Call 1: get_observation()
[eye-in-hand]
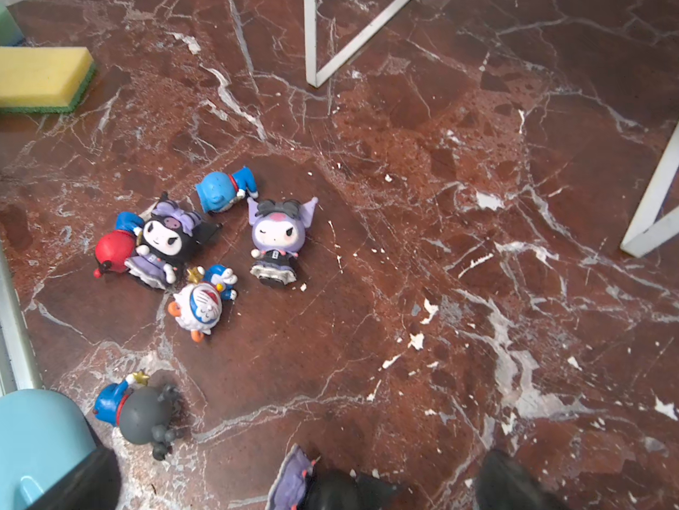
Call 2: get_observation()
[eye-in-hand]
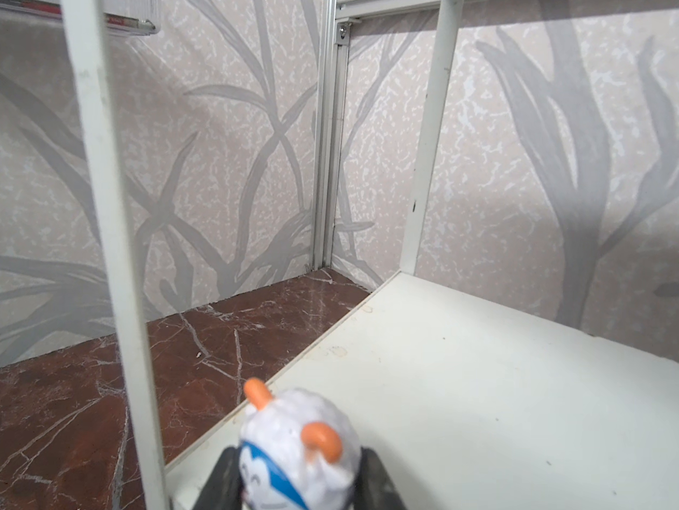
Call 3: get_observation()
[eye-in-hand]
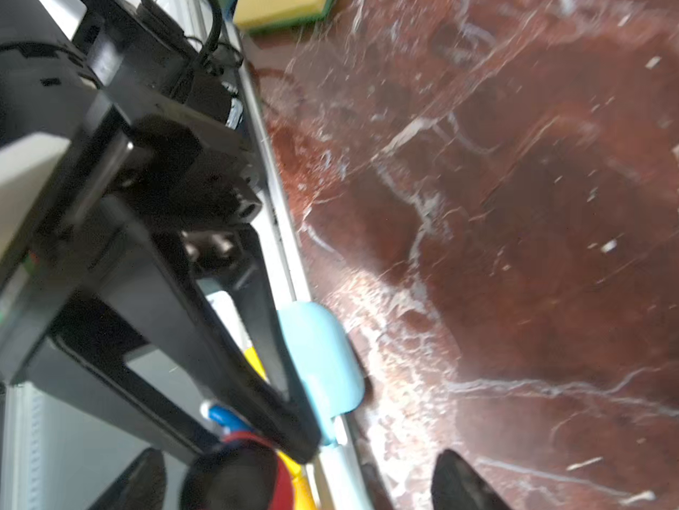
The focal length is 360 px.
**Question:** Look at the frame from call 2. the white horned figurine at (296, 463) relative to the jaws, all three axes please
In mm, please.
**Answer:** right by 2; up by 17; back by 12

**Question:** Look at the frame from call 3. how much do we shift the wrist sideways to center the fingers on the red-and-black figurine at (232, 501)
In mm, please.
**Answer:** left by 13

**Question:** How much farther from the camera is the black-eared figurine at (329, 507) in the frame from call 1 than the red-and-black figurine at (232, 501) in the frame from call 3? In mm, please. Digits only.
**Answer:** 93

